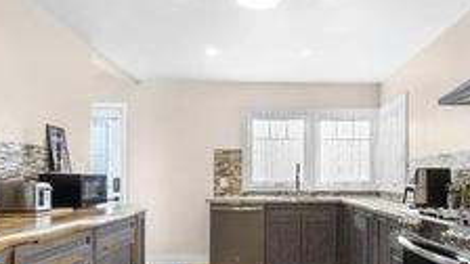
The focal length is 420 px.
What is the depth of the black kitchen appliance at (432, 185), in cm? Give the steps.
Edge pixels: (432, 167), (432, 208)
True size ≈ 32.5 cm
Size in pixels = 208 - 167 = 41 px
Depth = focal length * true size / size in pixels = 420 * 32.5 / 41 = 332.9 cm
